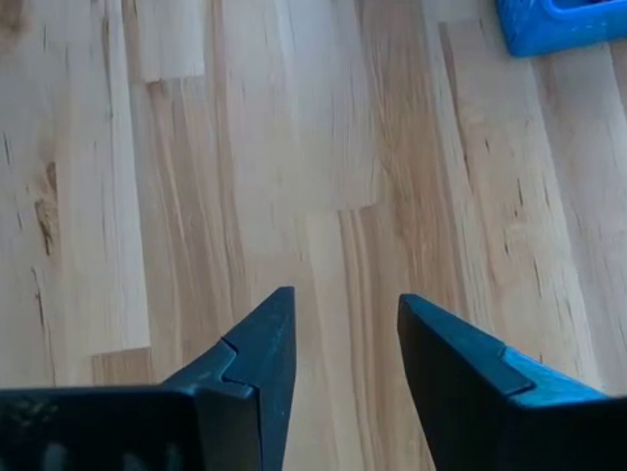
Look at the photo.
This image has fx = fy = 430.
Q1. remaining gripper advance to the blue basket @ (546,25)?
A1. about 11 centimeters

Q2. How far across, left or right, is the blue basket from the jaws?
A2. right 9 centimeters

Q3. In the wrist camera, up or down from the end effector centerline, how far is the blue basket?
A3. up 8 centimeters

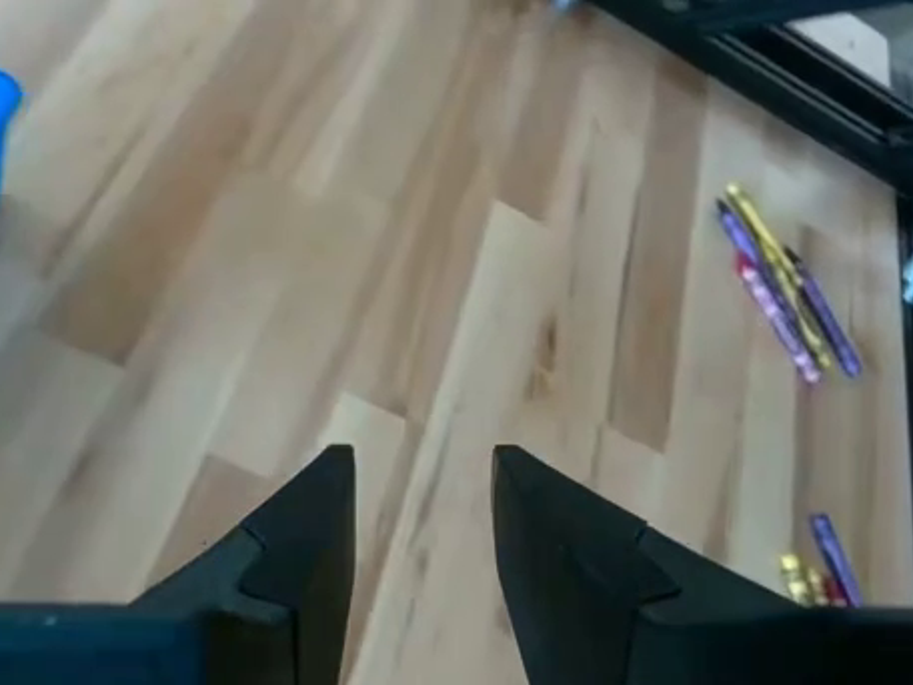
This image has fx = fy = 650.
Q4. remaining gripper advance to the yellow crayon @ (769,247)?
A4. about 33 centimeters

Q5. How far across, left or right, is the yellow crayon @ (769,247) from the jaws?
A5. right 25 centimeters

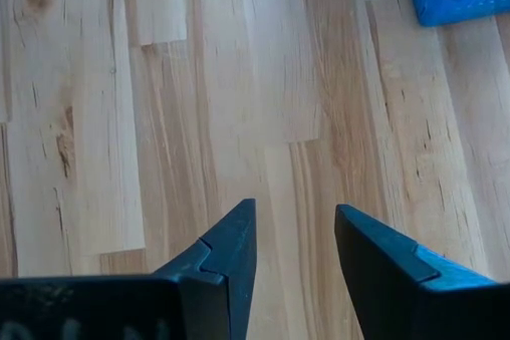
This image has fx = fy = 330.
Q6. remaining gripper advance to the blue basket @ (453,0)?
A6. about 10 centimeters

Q7. How far across, left or right, is the blue basket from the jaws?
A7. right 9 centimeters

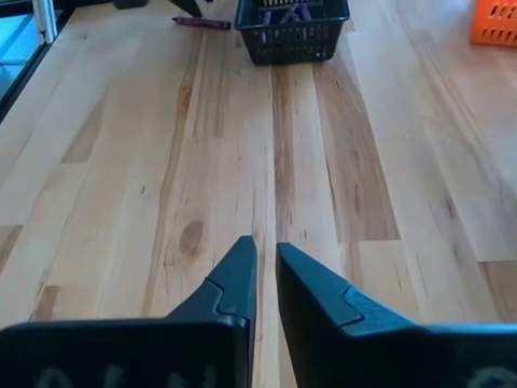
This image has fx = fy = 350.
Q8. remaining gripper advance to the black basket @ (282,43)?
A8. about 30 centimeters

Q9. How far across, left or right, is the black basket from the jaws?
A9. right 3 centimeters

